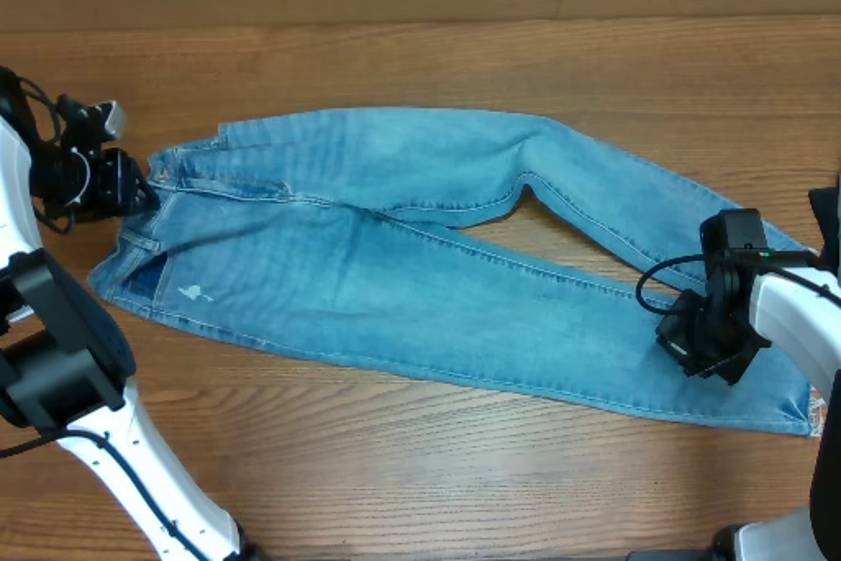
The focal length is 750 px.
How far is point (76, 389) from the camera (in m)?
0.566
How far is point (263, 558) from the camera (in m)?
0.712
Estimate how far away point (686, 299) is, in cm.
84.1
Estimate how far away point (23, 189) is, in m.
0.621
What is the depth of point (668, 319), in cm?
83.1
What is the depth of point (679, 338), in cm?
82.3
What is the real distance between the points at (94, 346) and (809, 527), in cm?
54.6
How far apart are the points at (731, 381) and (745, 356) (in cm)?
3.3
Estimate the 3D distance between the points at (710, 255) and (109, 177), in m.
0.636
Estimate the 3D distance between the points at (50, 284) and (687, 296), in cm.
63.3
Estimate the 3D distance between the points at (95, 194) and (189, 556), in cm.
39.2
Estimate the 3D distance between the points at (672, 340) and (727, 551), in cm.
22.3
